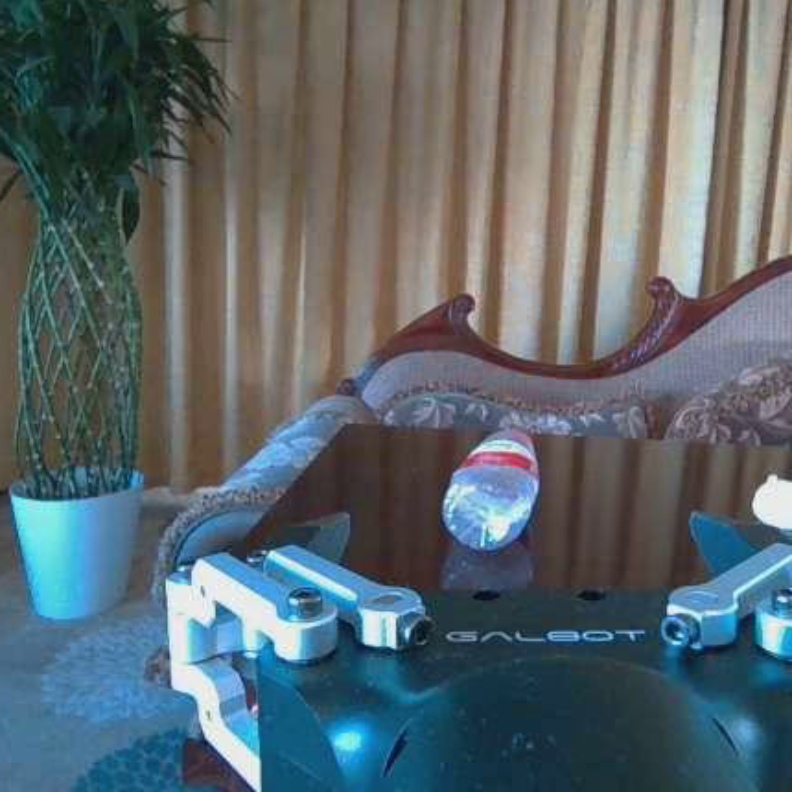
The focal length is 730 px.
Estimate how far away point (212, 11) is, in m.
2.466
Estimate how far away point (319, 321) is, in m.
2.646
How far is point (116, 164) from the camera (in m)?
1.884
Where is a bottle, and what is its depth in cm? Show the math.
Location: (489, 505)
Endpoints: (457, 470), (533, 508)
Apparent span = sqrt((533 - 457)^2 + (508 - 470)^2) = 85 px
Real span ≈ 6.7 cm
Depth = focal length * real span / apparent span = 730 * 6.7 / 85 = 57.5 cm
